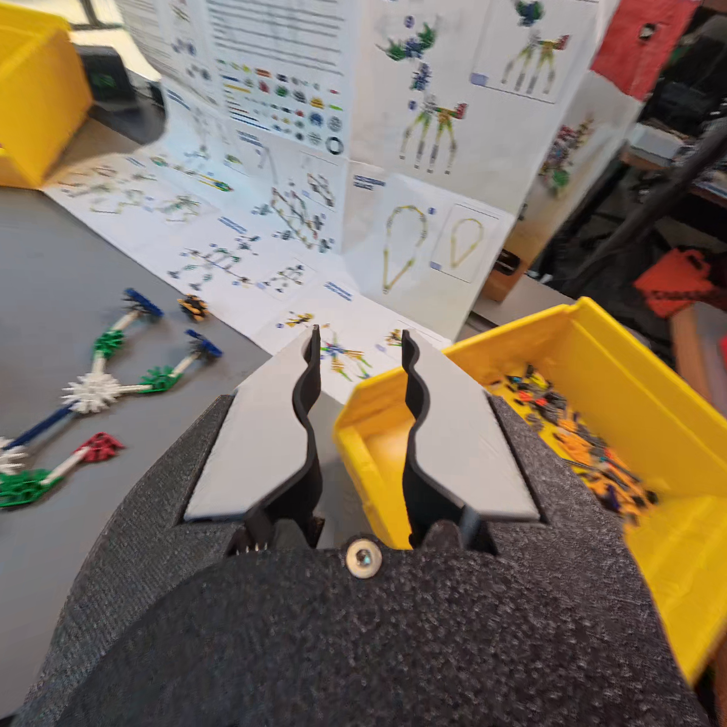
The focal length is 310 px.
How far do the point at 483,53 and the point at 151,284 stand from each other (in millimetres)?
387

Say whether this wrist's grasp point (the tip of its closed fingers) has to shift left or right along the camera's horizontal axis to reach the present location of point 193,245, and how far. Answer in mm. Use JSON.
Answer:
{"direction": "left", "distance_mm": 220}

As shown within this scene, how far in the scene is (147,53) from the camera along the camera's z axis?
0.405m

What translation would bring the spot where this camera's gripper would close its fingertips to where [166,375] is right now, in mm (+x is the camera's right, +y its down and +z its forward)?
(-183, 26, 131)

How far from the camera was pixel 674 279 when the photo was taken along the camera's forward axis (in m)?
1.661

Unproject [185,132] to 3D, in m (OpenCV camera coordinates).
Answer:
(-0.280, -0.362, 0.479)

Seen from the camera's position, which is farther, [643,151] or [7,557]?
[643,151]

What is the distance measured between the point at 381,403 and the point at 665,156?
5.571 ft

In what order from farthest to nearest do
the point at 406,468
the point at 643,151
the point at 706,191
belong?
the point at 643,151
the point at 706,191
the point at 406,468

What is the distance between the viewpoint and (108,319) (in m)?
0.314

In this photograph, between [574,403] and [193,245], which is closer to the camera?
[574,403]

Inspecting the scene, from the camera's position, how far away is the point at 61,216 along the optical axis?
376 millimetres

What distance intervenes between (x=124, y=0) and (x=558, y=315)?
2.018 feet

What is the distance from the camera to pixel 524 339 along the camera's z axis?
312mm

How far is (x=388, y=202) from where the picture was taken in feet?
1.133

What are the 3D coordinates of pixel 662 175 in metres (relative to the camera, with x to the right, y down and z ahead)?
(0.361, -0.227, 0.368)

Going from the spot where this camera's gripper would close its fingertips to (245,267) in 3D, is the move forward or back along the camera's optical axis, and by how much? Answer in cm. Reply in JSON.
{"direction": "forward", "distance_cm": 23.9}

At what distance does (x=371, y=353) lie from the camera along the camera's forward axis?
35.5 cm

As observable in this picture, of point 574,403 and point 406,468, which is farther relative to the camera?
point 574,403

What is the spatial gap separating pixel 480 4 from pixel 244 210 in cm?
34.4

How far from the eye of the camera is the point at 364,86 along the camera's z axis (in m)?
0.291

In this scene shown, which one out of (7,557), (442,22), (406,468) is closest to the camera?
(406,468)

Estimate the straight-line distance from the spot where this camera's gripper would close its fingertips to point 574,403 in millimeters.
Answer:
327

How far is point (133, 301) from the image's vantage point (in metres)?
0.332

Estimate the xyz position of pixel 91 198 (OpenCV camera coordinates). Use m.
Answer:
(-0.353, -0.213, 0.395)

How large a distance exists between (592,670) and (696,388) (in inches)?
18.36

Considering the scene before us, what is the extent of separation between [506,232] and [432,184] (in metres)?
0.091
